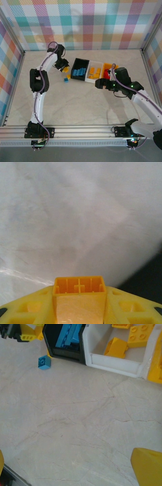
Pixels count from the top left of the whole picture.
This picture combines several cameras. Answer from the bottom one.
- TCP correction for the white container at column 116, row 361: 0.09m right / 0.04m up
